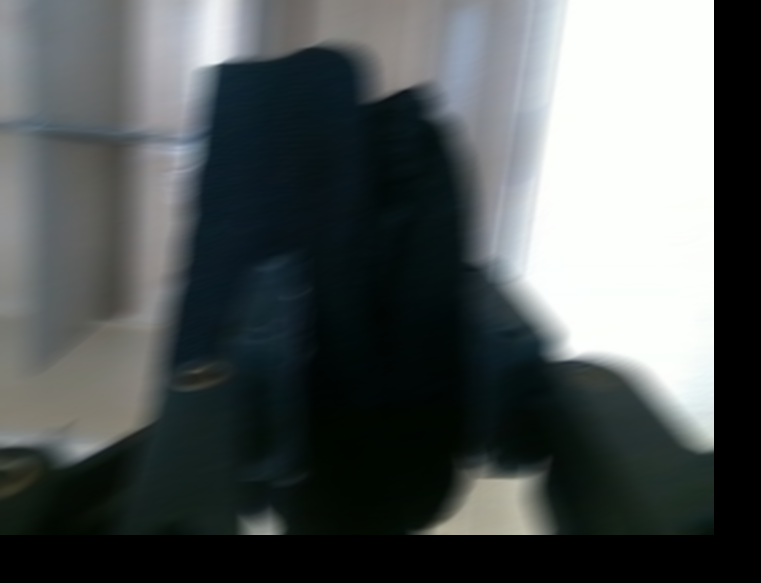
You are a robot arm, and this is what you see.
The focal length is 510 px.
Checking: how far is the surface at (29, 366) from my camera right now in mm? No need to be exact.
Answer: Approx. 145 millimeters.
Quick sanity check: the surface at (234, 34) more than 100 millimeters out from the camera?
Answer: Yes.
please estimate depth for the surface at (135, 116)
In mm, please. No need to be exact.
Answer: Approx. 184 millimeters.
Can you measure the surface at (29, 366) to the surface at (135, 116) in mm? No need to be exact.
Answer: Approx. 96 millimeters.
